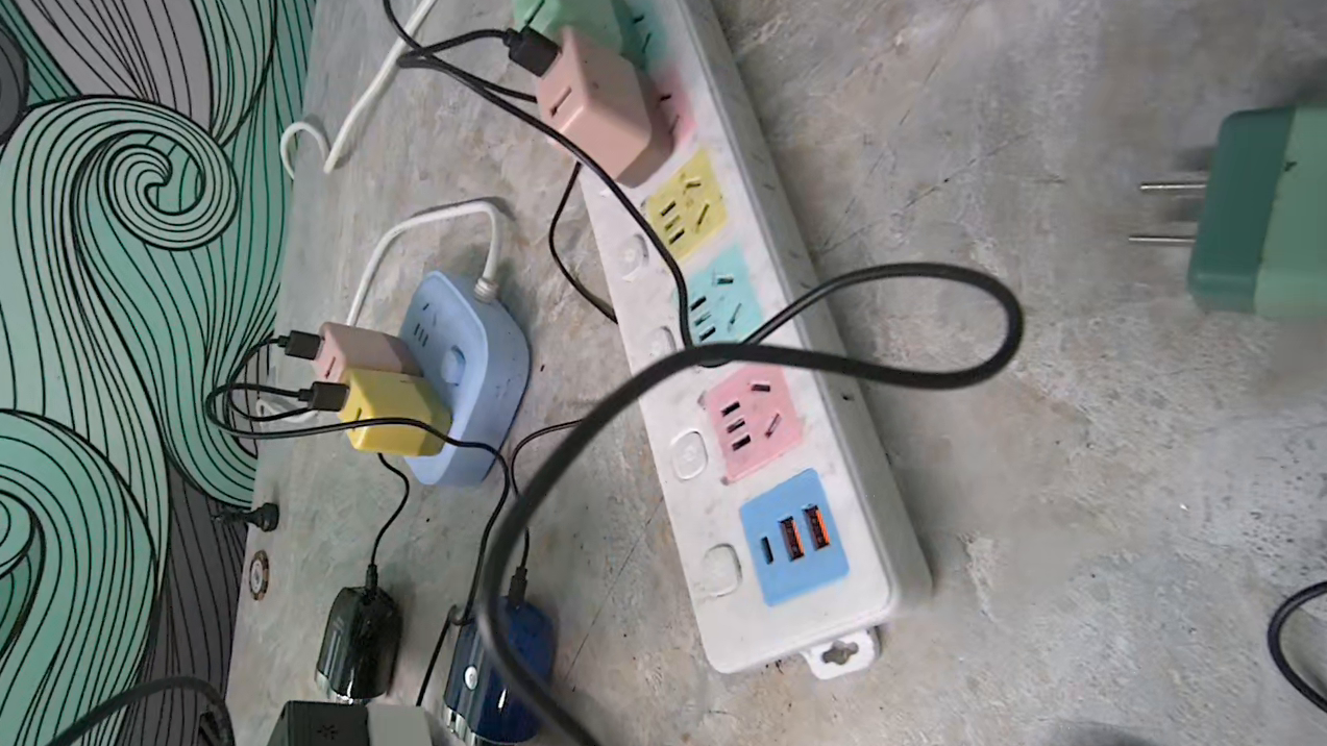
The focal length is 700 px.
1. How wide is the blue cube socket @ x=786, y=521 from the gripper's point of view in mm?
31 mm
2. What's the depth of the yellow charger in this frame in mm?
358 mm
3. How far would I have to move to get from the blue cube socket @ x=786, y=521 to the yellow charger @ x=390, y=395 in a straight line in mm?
224 mm
